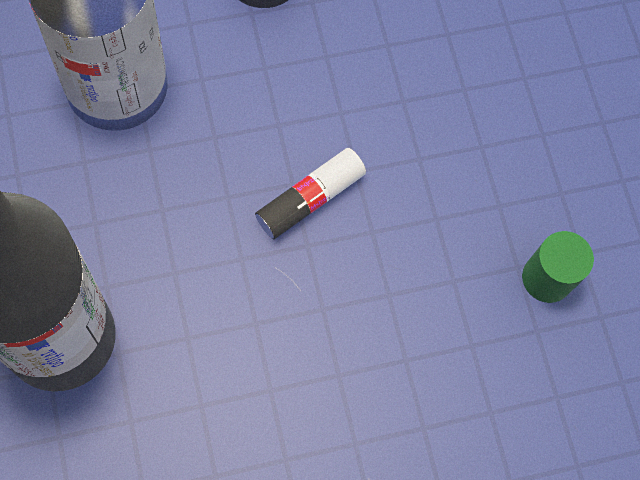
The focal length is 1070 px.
the battery at (310, 193) depth value: 59 cm
the cylinder at (557, 266) depth: 56 cm
depth reading for the point at (5, 336): 45 cm
